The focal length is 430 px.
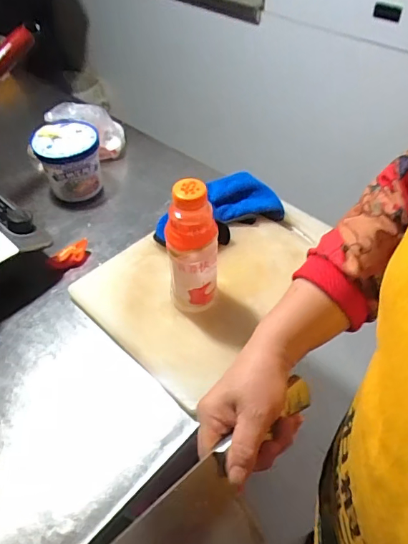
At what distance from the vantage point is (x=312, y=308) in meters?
0.389

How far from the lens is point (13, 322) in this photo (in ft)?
2.082

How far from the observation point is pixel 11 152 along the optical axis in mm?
1006

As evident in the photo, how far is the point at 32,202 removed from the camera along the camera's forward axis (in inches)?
32.02

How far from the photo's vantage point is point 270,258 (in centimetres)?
69.5

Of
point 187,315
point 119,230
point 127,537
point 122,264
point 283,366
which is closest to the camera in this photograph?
point 127,537

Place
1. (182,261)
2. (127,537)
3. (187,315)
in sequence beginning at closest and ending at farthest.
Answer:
1. (127,537)
2. (182,261)
3. (187,315)

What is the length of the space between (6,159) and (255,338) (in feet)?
2.848

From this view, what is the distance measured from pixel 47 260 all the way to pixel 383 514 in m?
0.598

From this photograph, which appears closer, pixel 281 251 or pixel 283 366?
pixel 283 366

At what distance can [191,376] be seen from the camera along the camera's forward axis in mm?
551

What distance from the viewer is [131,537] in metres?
0.319

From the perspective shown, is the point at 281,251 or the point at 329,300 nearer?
the point at 329,300

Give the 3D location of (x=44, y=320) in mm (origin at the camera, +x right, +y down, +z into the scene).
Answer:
(-235, 71, 638)

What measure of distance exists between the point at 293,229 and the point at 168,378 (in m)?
0.351

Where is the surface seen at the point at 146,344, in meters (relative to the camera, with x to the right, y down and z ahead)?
(-0.078, 0.098, 0.585)

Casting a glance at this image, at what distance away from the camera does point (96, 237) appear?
74.9 centimetres

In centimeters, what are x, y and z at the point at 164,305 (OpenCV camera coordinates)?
(-5.7, 4.8, 62.8)

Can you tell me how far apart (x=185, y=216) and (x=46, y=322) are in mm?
286

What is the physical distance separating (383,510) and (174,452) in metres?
0.293

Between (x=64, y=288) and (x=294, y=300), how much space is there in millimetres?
406

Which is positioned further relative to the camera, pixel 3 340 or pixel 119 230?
pixel 119 230

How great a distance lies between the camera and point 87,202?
0.832m
